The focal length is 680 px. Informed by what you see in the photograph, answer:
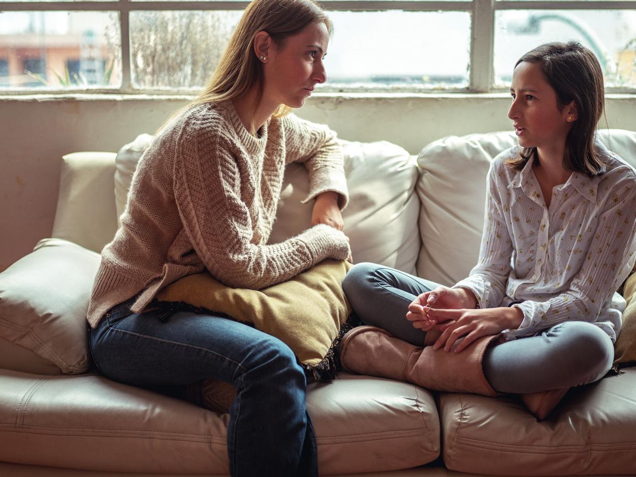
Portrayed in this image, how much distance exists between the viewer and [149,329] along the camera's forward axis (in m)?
1.51

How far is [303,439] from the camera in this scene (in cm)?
136

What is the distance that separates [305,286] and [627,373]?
772mm

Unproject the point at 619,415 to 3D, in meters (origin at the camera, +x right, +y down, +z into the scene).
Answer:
(0.62, 0.37, 1.38)

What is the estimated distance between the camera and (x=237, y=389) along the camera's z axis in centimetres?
139

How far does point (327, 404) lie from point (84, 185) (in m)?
1.13

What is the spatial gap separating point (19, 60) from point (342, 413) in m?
1.82

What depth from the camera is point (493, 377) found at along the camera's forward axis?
144 cm

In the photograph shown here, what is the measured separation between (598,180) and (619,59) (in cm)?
99

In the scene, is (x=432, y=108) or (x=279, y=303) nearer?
(x=279, y=303)

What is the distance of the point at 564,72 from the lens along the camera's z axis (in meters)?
1.54

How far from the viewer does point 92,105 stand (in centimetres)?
233

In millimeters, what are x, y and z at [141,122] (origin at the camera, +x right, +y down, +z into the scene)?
(-600, -397, 2338)

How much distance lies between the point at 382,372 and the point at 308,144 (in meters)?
0.73

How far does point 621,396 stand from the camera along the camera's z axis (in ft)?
4.66

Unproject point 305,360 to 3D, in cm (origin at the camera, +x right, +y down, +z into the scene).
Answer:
(-3, 27, 150)

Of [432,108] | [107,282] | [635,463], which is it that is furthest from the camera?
[432,108]

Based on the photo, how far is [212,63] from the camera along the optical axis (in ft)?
7.88

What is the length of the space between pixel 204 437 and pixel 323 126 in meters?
1.02

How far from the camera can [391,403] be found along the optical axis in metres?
1.43

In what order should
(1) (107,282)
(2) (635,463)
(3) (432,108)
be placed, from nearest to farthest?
(2) (635,463)
(1) (107,282)
(3) (432,108)

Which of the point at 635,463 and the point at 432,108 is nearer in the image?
the point at 635,463

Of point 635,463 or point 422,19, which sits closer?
point 635,463
